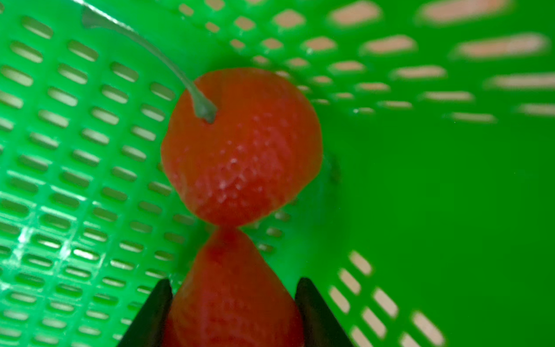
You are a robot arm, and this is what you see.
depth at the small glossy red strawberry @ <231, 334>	0.077 meters
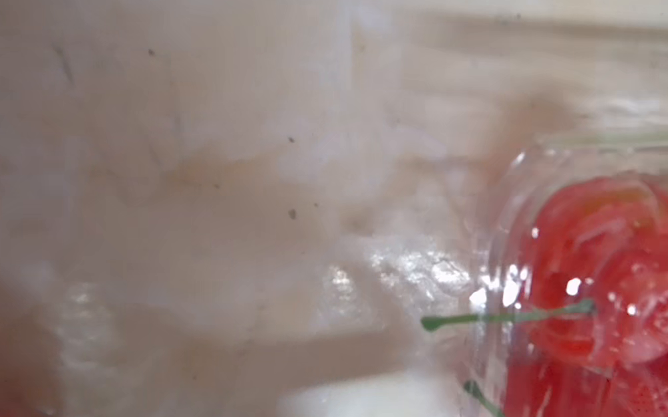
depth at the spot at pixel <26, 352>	0.092 meters
